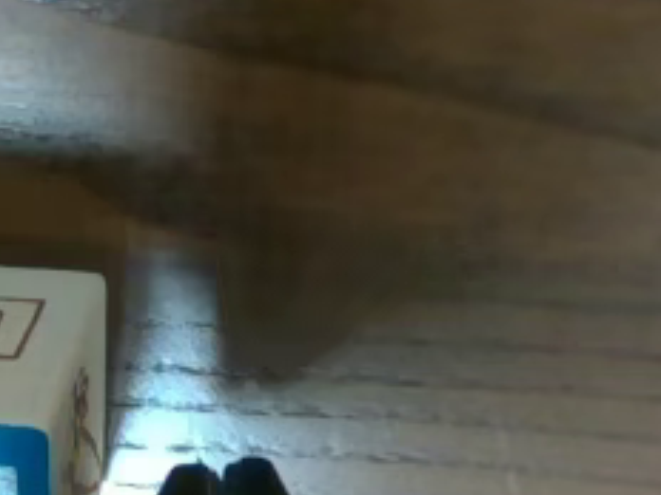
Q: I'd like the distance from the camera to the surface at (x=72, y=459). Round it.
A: approx. 9cm
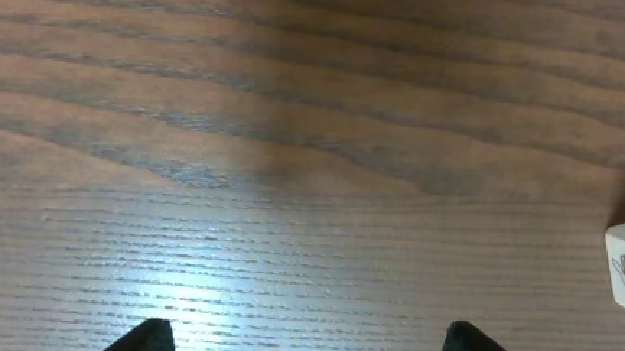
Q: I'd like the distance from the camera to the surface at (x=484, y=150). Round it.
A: approx. 17cm
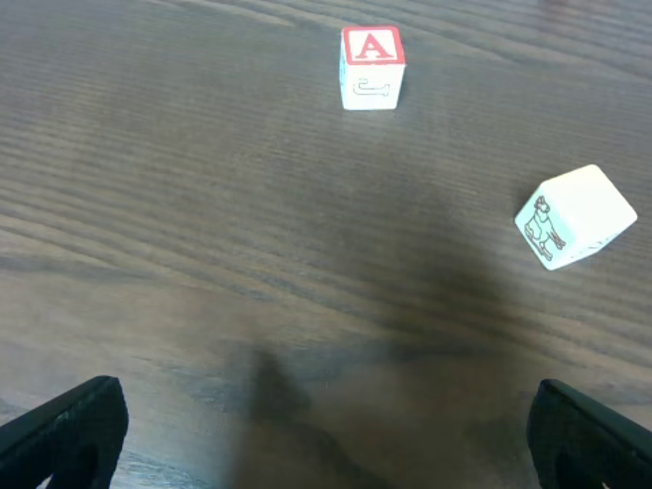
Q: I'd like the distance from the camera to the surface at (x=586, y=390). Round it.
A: approx. 17cm
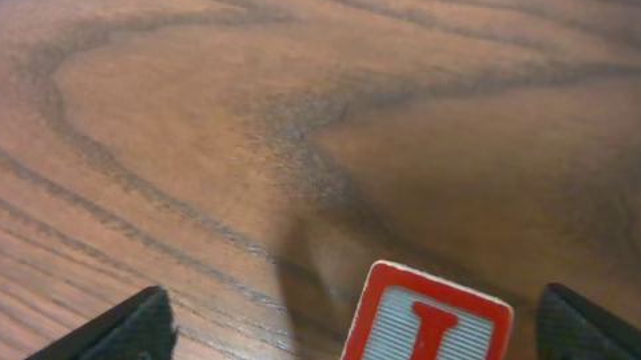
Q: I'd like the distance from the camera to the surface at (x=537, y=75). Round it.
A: approx. 12cm
